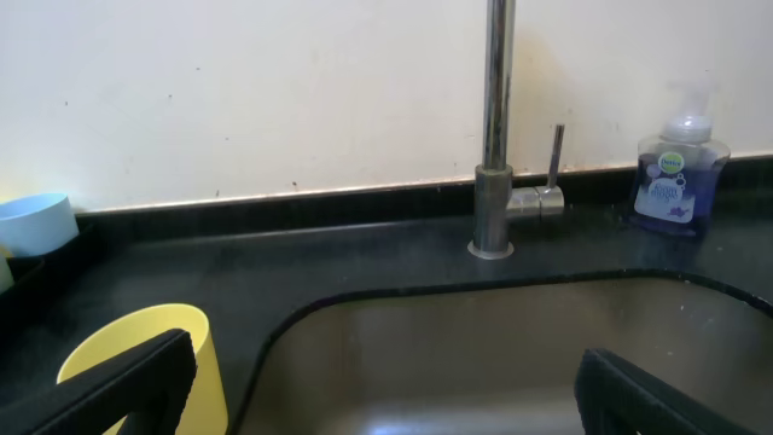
Which direction and how far sideways to align the fingertips with the soap bottle at x=680, y=175? Answer in inches. Roughly is fine. Answer in JSON. Use signs: + is left. Answer: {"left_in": -12}
How far is it, along the gripper's heading, from the fingertips to the soap bottle at x=680, y=175? Answer in inches. Roughly is fine. Answer in JSON. Answer: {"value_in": 12}
